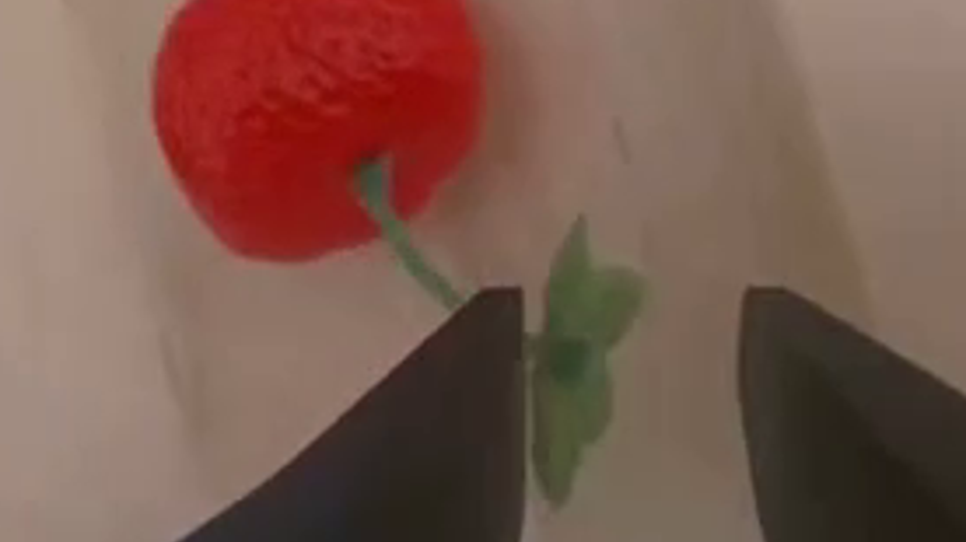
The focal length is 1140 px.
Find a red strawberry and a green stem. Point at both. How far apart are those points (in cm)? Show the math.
Red strawberry: pixel (320, 50), depth ~ 13.0 cm
Green stem: pixel (376, 180), depth ~ 13.4 cm
Difference across the image ~ 1.6 cm
Depth difference = 13.4 - 13.0 = 0.4 cm
Straight-line distance = sqrt(difference across the image**2 + depth difference**2) = sqrt(1.6**2 + 0.4**2) = 1.6 cm
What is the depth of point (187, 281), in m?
0.16
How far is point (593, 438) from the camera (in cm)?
14.6
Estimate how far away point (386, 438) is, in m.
0.07
